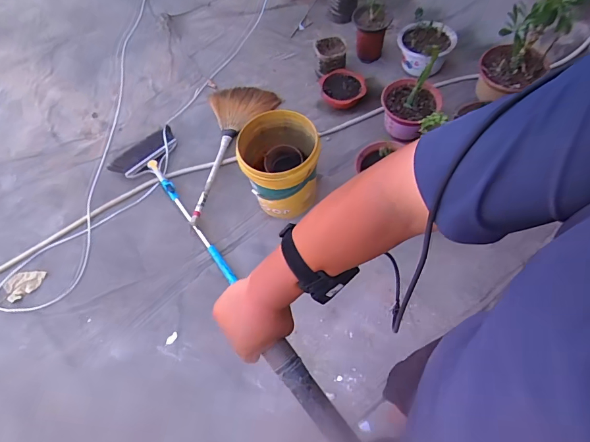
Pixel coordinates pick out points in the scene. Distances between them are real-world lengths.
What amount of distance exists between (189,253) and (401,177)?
128.5 centimetres

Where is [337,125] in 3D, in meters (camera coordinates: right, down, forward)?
(0.193, -0.435, 1.713)

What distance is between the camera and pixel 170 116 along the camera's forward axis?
1902 mm

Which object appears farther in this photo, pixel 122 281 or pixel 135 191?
pixel 135 191

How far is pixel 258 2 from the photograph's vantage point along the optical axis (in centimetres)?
203.4

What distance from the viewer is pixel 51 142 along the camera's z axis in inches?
70.48

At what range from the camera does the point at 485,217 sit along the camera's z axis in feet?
0.938

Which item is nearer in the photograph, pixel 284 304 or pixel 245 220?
pixel 284 304

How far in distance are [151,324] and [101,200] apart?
755 mm

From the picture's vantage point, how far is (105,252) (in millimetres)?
1514

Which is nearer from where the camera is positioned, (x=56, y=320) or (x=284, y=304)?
(x=284, y=304)

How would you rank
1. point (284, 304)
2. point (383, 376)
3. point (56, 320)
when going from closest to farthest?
point (284, 304) < point (383, 376) < point (56, 320)

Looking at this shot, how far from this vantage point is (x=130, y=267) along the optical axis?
4.845 ft

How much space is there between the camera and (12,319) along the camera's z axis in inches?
55.56

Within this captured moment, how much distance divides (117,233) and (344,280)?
1.336 metres

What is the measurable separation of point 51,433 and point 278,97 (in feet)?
5.175

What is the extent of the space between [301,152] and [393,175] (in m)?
1.229

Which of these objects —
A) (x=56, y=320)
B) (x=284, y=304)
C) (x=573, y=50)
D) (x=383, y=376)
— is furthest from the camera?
(x=573, y=50)

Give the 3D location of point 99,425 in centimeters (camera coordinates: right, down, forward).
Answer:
(-63.7, 66.7, 123.1)

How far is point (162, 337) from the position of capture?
53.74 inches

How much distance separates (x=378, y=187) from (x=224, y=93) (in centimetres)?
167.3

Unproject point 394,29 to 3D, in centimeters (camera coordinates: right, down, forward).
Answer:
(49.0, -94.0, 185.4)

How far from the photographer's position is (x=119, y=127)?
183.8 cm
